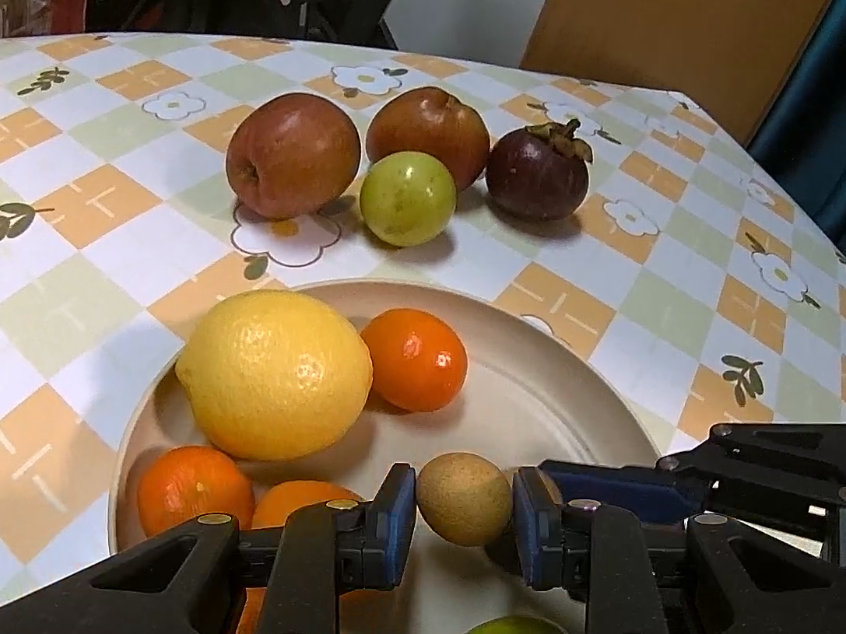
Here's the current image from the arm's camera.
which way would the lemon seen at (274,376) have to go, left or right, to be in the middle of the frame horizontally? right
If the small brown round fruit seen at (465,498) were pushed to the green round fruit seen at (408,198), would it move closer to the viewer or farther from the viewer? farther
Which way, left or right, should the small brown round fruit seen at (465,498) be dragged across the image to reach the lemon seen at (274,376)? left
Seen from the camera, does the small brown round fruit seen at (465,498) have to move closer or farther to get over to the cream plate seen at (550,391)? farther
Quick check: is the dark purple mangosteen seen at (538,173) narrow enough for fingers that open to 2.7 centimetres? no
Relative to the small brown round fruit seen at (465,498), is the dark purple mangosteen seen at (538,173) closer to or farther from the camera? farther
Would carrying the lemon seen at (274,376) to the green round fruit seen at (408,198) move it farther from the camera or closer to the camera? farther
